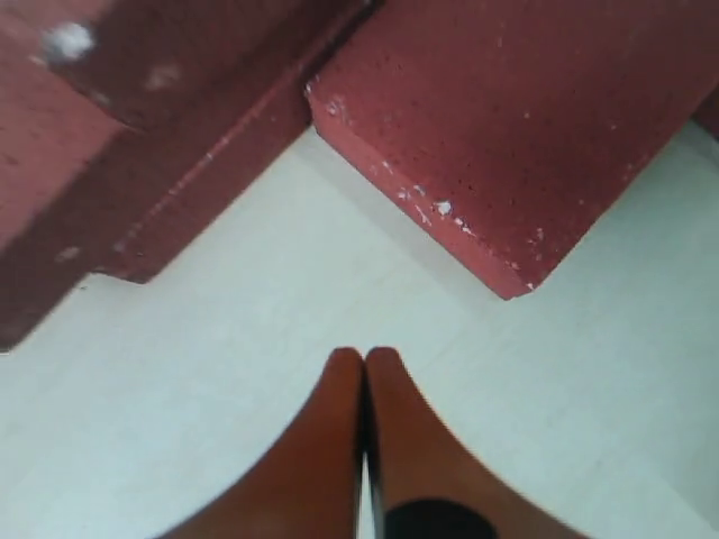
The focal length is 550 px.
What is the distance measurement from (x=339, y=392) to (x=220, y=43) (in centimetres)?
10.5

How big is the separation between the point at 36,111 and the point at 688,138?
0.273 metres

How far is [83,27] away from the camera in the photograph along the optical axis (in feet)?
0.379

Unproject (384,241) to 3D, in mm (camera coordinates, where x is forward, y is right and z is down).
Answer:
(260, 13, -1)

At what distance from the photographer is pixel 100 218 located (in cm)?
18.4

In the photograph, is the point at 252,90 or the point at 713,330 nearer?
the point at 252,90

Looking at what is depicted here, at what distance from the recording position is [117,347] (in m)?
0.255

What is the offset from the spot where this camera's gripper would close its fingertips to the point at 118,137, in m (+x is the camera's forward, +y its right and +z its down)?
(0.044, -0.072, -0.063)

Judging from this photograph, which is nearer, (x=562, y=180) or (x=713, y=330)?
(x=562, y=180)

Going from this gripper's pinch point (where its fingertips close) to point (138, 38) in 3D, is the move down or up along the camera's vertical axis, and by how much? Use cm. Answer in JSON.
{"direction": "up", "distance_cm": 7.9}

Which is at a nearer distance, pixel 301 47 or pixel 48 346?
pixel 301 47

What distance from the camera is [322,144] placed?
0.886 feet

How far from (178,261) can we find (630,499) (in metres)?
0.224

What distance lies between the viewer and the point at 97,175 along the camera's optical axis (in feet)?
0.550

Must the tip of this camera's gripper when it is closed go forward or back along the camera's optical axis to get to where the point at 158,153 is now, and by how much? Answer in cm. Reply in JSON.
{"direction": "forward", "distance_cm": 6.6}

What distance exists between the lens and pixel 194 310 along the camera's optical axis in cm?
25.7

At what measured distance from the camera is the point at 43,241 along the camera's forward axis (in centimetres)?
16.8

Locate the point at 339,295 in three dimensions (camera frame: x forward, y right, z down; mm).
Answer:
(256, -8, 24)

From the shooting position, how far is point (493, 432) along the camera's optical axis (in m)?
0.241

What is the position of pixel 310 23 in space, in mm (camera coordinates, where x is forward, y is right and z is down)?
(205, -17, -82)

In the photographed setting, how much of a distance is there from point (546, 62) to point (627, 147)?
4.5 centimetres

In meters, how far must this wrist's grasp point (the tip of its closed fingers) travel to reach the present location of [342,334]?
0.133

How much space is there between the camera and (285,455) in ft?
0.251

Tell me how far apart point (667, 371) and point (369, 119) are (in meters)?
0.170

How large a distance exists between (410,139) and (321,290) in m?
0.084
